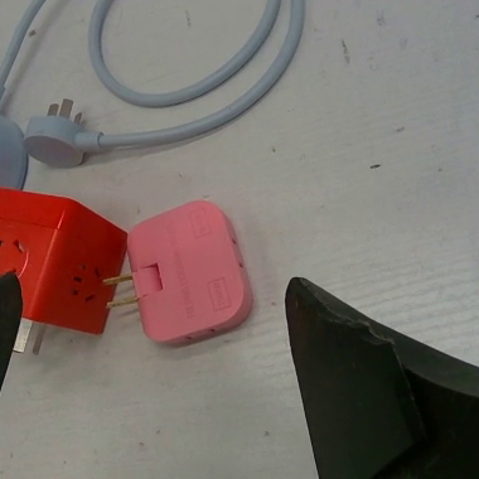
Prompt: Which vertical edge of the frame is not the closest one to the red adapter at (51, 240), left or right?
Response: right

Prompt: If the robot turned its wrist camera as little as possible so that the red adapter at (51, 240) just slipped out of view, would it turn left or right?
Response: right

